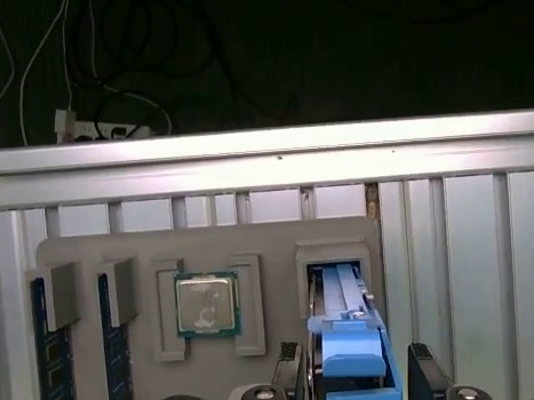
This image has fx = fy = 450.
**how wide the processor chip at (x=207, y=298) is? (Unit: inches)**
1.4 in.

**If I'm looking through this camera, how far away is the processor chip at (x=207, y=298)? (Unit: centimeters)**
25.9 cm.

